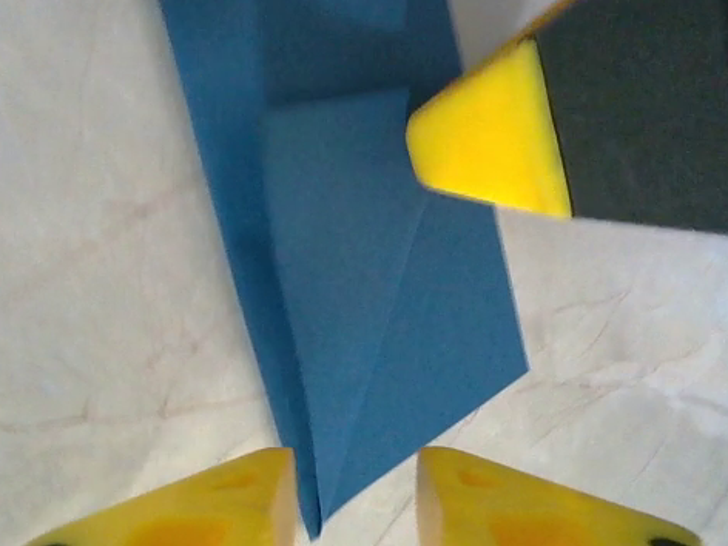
Operator: closer one? pixel column 327, row 452 / pixel column 105, row 483
Robot: Pixel column 105, row 483
Operator: closer one? pixel column 138, row 262 / pixel column 349, row 247
Robot: Pixel column 138, row 262
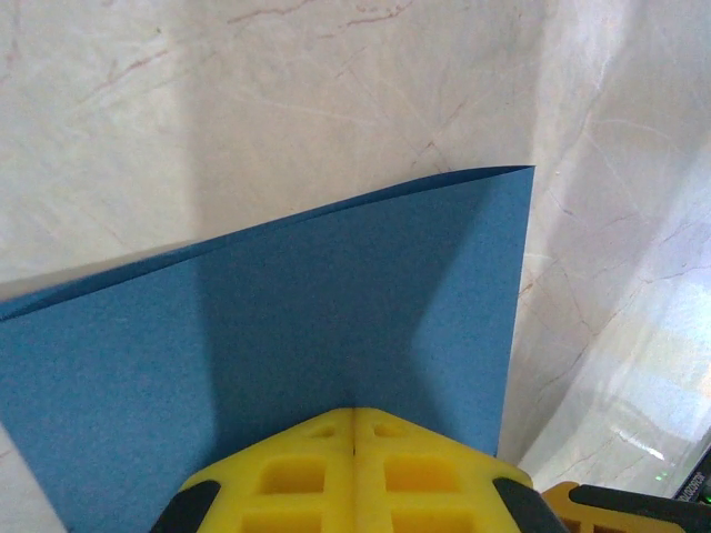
Operator: closer one? pixel column 586, row 470 / pixel column 279, row 78
Robot: Pixel column 279, row 78
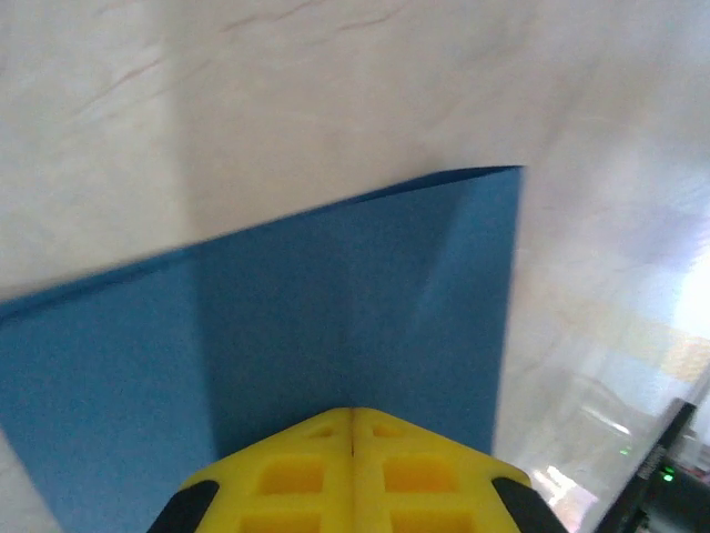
Operator: closer one? pixel column 478, row 358 / pixel column 330, row 361
Robot: Pixel column 330, row 361
